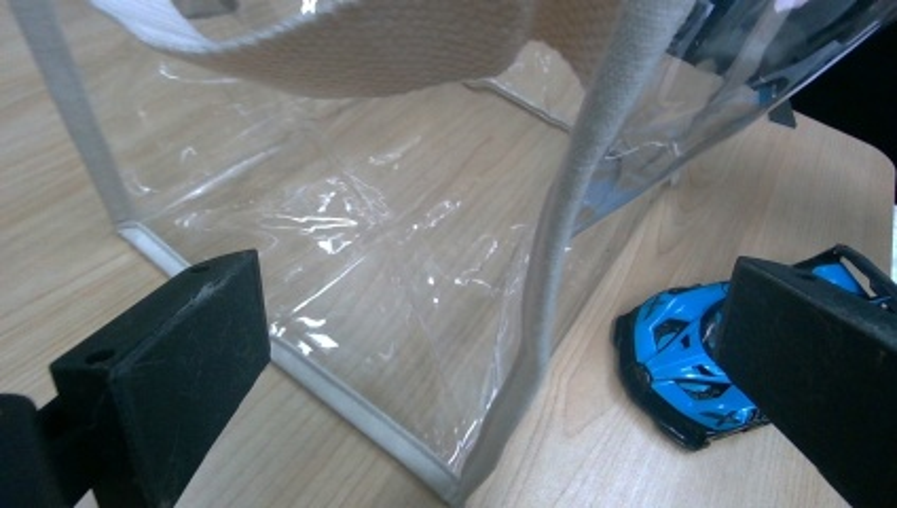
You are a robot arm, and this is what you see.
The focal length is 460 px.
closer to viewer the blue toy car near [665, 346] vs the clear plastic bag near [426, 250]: The blue toy car
